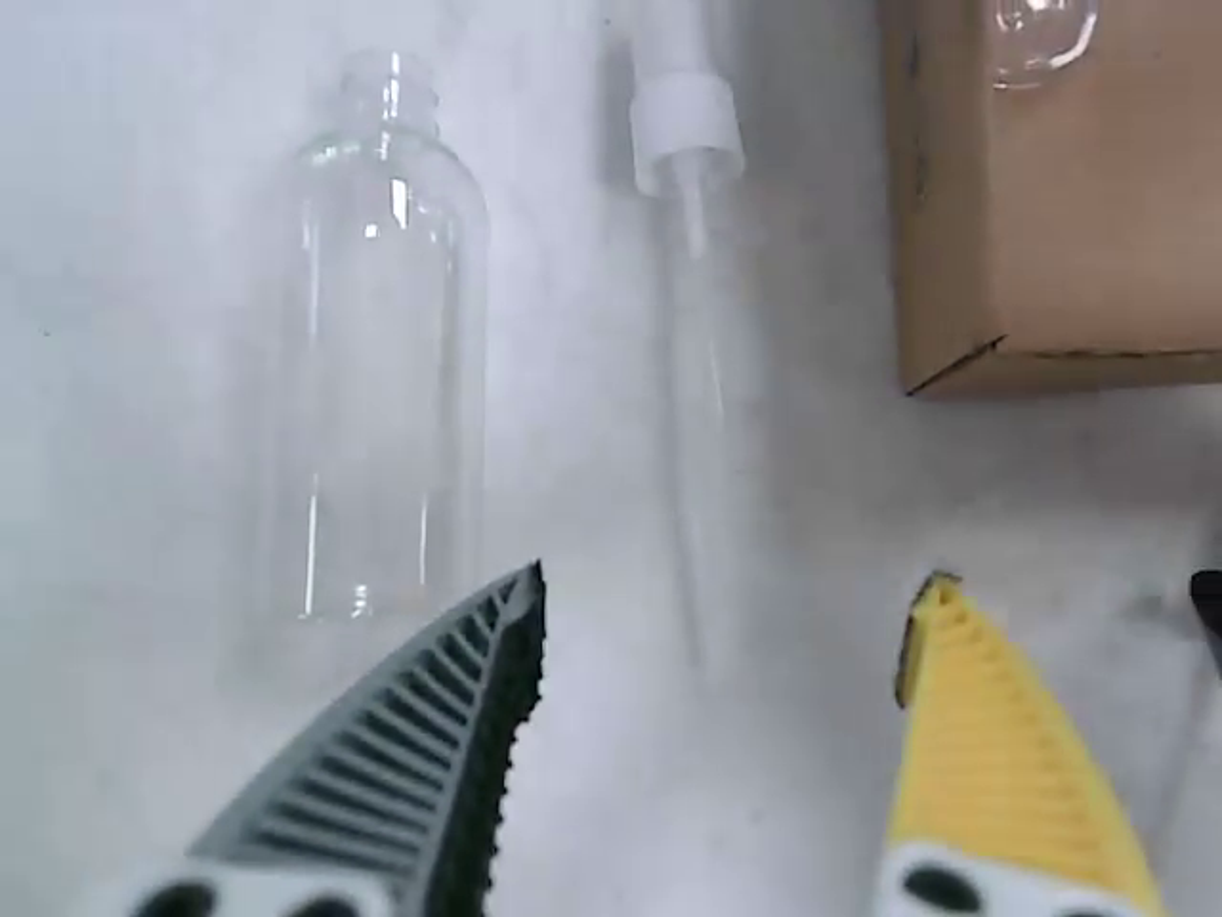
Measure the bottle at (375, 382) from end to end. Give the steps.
Physical size ≈ 12.4 cm
Endpoints: (364, 617), (391, 52)
Size in the image = √((391 − 364)² + (617 − 52)²) = 566 px
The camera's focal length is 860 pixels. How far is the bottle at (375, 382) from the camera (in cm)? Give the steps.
Depth = focal length × physical size / size in the image = 860 × 12.4 / 566 = 18.8 cm
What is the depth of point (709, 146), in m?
0.180
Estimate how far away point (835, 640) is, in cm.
17.5
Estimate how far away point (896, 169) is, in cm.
17.9
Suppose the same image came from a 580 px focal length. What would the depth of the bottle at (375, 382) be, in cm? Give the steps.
Depth = focal length × physical size / size in the image = 580 × 12.4 / 566 = 12.7 cm
